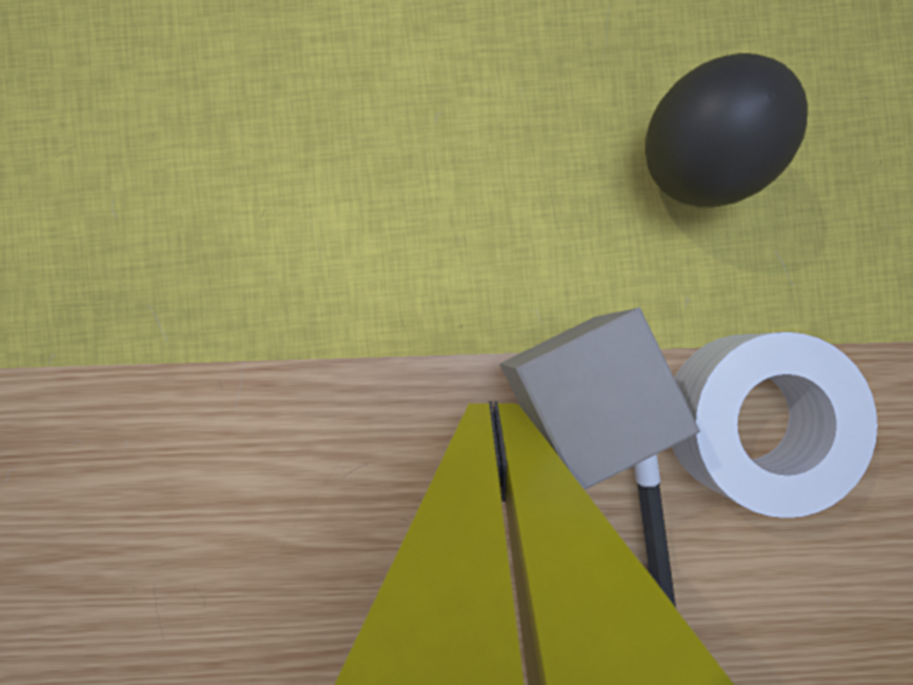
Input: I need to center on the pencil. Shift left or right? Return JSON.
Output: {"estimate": "right"}
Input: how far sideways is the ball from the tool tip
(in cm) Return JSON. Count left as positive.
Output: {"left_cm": -6.1}
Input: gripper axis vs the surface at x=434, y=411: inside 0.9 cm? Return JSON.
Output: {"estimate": false}
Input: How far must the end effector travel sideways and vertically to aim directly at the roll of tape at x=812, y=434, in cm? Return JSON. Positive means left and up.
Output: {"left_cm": -10.7, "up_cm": -0.4}
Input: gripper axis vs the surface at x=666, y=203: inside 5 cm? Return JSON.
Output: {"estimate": false}
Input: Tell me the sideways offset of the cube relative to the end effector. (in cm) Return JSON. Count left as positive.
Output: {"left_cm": -2.7}
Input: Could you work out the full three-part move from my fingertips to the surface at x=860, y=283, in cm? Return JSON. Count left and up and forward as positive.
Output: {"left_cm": -13.5, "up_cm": 4.1, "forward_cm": 2.8}
